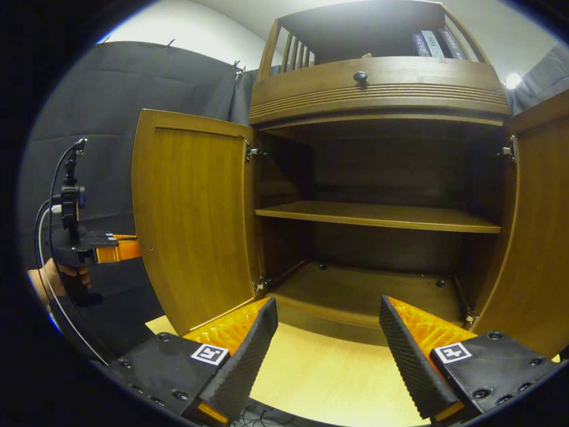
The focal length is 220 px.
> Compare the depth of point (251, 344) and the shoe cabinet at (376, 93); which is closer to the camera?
point (251, 344)
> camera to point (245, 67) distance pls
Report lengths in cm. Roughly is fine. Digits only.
118
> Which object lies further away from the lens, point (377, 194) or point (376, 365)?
point (377, 194)
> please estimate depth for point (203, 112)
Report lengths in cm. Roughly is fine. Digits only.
111
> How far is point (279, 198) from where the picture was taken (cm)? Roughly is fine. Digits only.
63
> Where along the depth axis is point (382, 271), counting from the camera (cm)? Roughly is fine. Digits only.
70
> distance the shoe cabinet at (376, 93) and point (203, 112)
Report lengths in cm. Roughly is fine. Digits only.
114
